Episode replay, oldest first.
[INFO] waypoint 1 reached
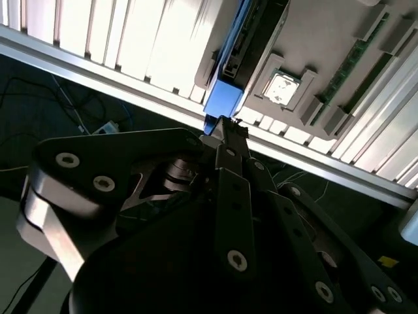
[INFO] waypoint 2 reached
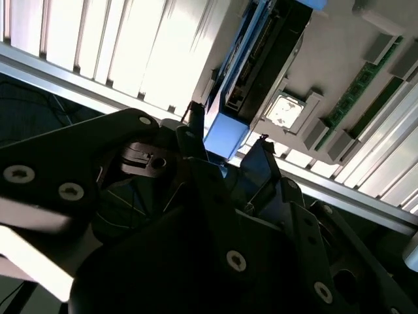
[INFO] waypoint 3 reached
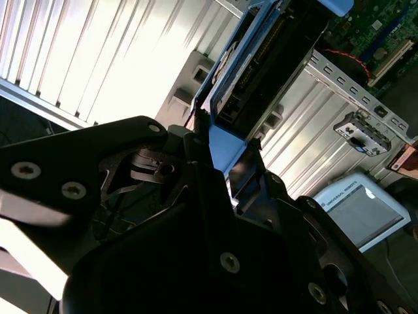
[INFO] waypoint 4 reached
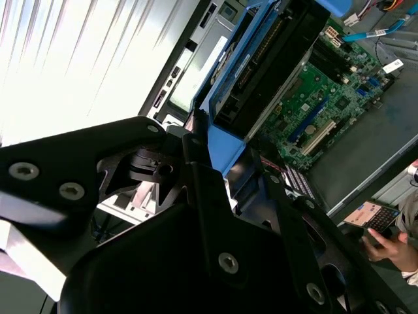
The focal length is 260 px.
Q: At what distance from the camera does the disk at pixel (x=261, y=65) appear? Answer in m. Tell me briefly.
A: Roughly 0.130m from the viewpoint.
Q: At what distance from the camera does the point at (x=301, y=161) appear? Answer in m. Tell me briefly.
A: Its depth is about 0.542m.
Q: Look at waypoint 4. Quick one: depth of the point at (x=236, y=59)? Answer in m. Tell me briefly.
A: Its depth is about 0.145m.
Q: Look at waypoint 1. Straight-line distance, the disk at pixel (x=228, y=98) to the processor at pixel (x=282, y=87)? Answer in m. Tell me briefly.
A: That's roughly 0.158m.
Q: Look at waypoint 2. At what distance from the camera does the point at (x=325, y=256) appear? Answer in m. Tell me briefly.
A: Its depth is about 0.080m.
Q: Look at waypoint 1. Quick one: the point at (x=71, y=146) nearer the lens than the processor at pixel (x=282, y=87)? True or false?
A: True
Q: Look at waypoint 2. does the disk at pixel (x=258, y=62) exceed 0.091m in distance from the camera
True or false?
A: True
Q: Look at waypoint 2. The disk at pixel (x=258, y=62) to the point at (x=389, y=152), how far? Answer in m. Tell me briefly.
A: Estimated: 0.287m.
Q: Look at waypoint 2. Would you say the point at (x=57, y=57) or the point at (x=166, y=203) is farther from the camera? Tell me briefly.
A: the point at (x=57, y=57)
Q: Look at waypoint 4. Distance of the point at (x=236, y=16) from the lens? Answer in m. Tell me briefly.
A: Approximately 0.289m.
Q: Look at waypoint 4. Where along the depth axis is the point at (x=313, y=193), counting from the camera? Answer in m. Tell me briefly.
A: Looks like 0.479m.
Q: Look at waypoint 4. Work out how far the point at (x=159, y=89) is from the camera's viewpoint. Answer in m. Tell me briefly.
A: It's 0.318m away.
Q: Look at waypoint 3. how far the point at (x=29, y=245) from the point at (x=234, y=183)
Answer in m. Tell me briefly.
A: It comes to 0.096m.
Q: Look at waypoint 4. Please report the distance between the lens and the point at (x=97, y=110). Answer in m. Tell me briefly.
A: It's 0.512m away.
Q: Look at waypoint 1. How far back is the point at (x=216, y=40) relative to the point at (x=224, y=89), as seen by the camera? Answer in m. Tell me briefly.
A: By about 0.125m.
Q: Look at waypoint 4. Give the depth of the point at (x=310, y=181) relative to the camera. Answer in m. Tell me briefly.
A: The camera is 0.519m from the point at (x=310, y=181).
